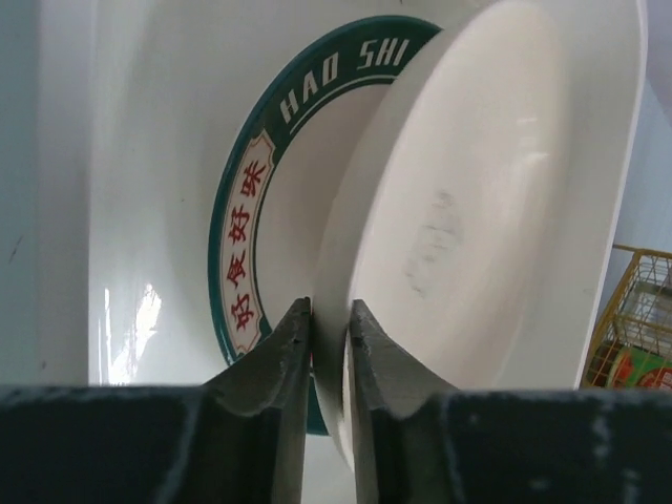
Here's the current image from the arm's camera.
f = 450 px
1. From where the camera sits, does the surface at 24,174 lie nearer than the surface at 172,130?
Yep
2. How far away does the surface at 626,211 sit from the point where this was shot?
0.497 metres
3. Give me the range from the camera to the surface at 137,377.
0.173 metres
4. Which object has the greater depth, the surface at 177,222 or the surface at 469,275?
The surface at 469,275
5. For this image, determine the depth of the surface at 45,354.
0.081 metres
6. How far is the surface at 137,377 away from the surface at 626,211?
0.522 metres
